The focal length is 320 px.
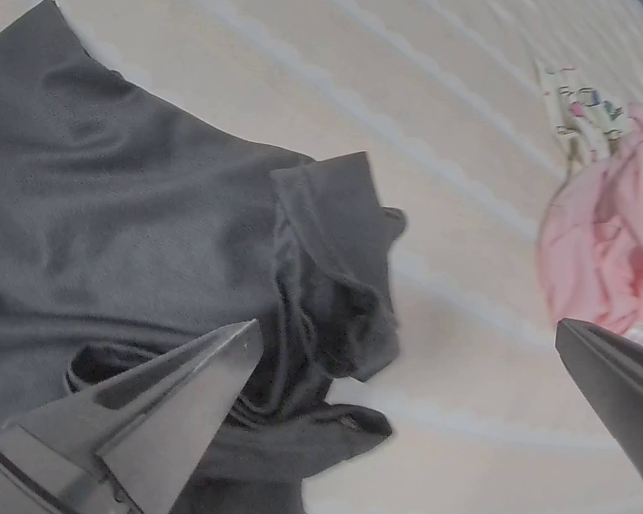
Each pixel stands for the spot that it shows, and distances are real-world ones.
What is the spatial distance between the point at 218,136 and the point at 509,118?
9.38 inches

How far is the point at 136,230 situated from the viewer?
0.15 meters

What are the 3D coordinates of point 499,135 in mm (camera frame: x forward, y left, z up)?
(228, -148, 98)

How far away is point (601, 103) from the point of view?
0.23 metres

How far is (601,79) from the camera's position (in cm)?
29.0

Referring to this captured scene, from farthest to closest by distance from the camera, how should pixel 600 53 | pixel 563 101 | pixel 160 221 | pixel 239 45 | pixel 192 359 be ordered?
pixel 600 53, pixel 563 101, pixel 239 45, pixel 160 221, pixel 192 359

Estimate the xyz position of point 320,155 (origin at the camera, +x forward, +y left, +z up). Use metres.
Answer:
(0.191, 0.002, 0.061)

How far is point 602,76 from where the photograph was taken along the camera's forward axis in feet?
0.96

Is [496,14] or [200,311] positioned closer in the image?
[200,311]

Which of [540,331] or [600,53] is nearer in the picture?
[540,331]

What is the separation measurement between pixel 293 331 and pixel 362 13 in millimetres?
232

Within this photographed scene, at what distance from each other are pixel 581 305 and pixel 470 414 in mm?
121

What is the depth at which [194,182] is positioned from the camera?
6.28 inches

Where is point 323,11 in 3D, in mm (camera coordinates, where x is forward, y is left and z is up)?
(198, 7, 179)

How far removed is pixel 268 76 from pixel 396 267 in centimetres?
14.5

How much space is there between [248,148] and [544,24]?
0.40 m

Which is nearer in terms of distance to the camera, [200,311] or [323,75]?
[200,311]

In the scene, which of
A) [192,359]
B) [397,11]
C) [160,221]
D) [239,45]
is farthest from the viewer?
[397,11]

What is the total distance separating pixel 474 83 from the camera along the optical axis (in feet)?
0.74

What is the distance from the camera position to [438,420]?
19.6cm

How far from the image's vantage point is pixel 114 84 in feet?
0.50

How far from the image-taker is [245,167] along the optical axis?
168mm

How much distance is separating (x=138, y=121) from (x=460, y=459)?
0.911 feet
